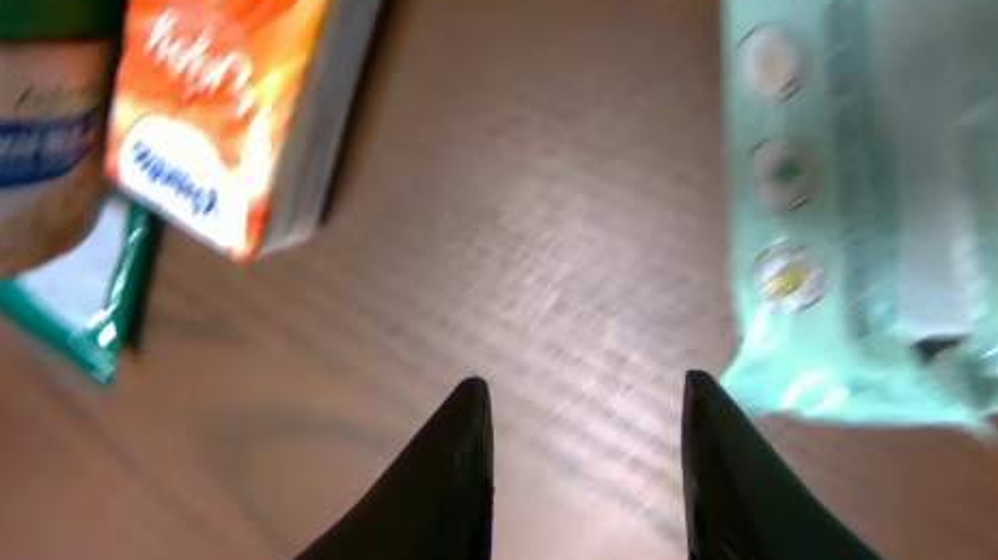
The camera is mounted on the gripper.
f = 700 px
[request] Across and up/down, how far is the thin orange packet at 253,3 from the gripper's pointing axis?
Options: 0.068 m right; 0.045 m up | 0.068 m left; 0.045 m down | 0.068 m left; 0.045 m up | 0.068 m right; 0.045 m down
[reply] 0.068 m left; 0.045 m up
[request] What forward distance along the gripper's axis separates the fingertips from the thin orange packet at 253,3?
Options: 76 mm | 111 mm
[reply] 76 mm
